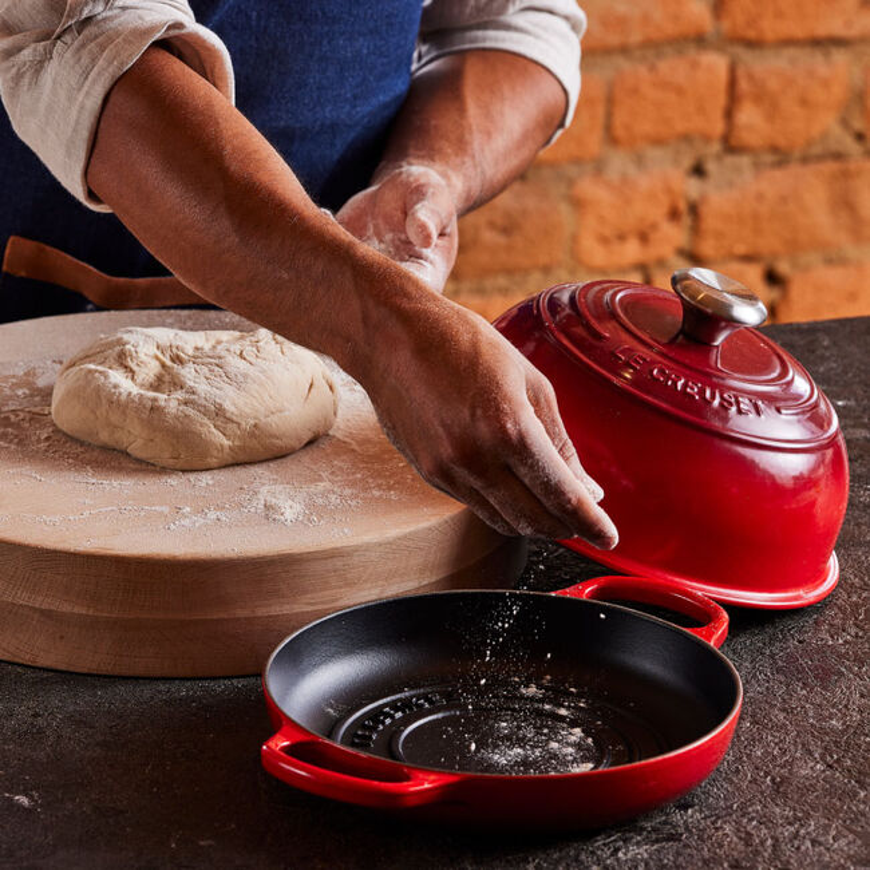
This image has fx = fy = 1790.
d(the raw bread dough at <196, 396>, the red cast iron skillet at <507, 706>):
33.1 cm.
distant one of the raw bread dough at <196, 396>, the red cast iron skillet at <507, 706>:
The raw bread dough.
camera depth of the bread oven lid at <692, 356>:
102.4 cm.
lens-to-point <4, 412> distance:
119.4 cm.
